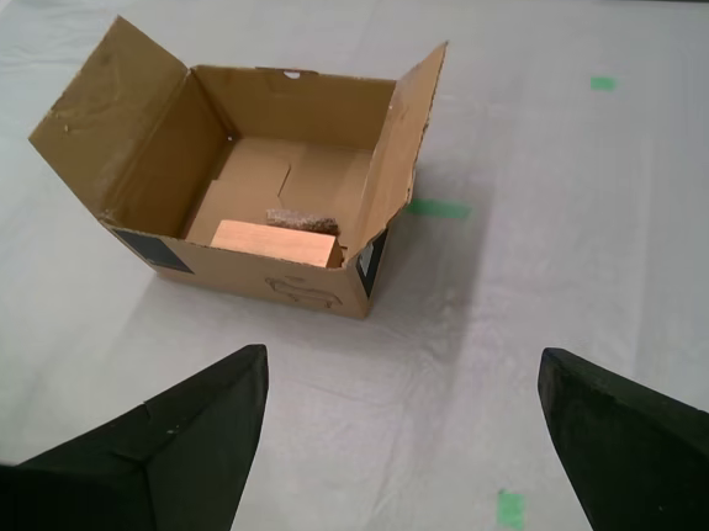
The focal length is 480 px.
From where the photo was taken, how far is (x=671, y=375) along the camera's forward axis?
0.381m

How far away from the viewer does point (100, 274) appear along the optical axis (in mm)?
528

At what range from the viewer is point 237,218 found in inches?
20.92

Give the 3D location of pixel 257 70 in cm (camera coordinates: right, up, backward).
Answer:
(-9.7, 19.4, -48.2)

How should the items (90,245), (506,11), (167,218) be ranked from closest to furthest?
1. (167,218)
2. (90,245)
3. (506,11)

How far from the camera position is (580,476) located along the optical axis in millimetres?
87

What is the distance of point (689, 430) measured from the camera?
6.5 centimetres

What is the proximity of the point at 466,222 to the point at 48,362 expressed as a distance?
44.6 cm

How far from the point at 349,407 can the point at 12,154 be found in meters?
0.589

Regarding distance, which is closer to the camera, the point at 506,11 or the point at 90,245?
the point at 90,245

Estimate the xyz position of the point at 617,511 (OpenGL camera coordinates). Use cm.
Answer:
(4.3, -4.1, -7.6)

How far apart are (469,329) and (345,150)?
25.3 cm

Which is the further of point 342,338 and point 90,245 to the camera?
point 90,245

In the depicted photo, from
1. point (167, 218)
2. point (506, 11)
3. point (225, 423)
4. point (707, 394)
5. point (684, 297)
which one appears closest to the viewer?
point (225, 423)

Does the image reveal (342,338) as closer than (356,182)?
Yes

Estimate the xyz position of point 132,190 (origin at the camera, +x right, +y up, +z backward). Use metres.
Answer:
(-0.211, 0.071, -0.458)

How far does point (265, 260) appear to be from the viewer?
0.377 metres

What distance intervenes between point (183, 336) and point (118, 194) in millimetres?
147

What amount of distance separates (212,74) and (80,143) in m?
0.159

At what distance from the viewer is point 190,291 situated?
19.56 inches

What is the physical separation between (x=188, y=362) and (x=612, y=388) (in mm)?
434

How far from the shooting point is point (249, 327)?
0.465 metres

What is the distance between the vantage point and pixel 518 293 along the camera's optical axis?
1.426 feet
